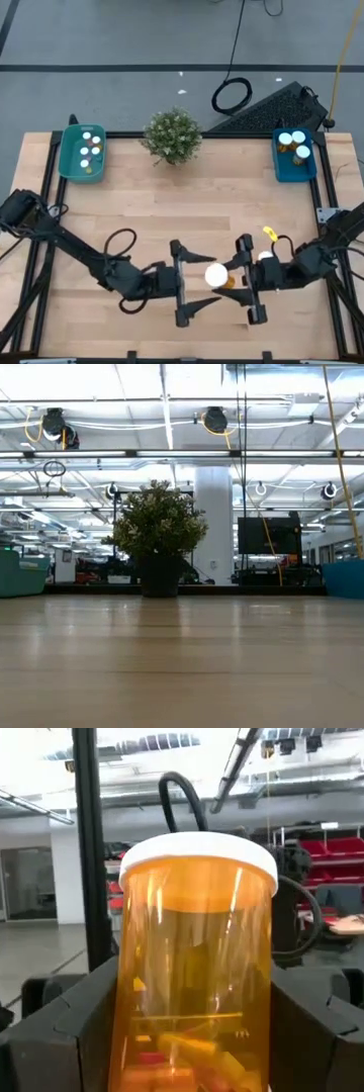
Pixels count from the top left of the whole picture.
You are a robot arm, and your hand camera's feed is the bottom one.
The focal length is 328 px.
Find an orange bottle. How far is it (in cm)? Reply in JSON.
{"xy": [193, 980], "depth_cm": 7.6}
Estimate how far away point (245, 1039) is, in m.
0.075
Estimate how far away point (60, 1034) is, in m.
0.058
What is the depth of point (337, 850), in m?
3.995
